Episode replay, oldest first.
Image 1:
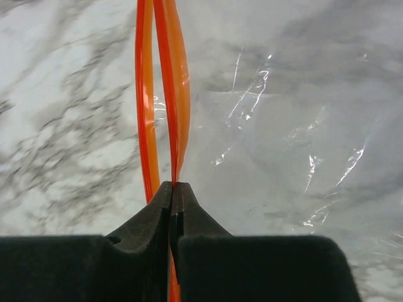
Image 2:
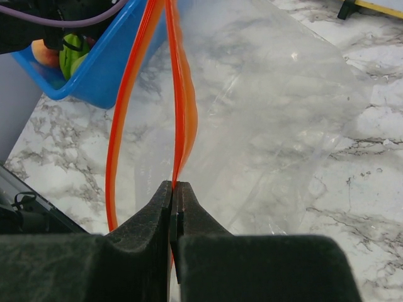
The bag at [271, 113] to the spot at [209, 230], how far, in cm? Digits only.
35.9
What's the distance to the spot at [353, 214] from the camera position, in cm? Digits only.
33.5
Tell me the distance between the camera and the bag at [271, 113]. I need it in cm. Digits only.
41.6
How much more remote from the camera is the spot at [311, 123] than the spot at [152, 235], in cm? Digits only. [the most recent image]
31.4
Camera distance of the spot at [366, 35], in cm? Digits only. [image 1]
22.8
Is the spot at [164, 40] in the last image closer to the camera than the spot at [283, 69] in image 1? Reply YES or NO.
NO
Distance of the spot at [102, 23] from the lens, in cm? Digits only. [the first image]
27.2
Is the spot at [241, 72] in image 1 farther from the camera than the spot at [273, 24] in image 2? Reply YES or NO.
NO
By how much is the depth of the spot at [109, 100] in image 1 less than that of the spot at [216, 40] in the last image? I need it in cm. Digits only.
21.9
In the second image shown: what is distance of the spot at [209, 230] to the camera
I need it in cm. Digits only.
8.1
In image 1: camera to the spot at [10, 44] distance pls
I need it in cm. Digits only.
29.8
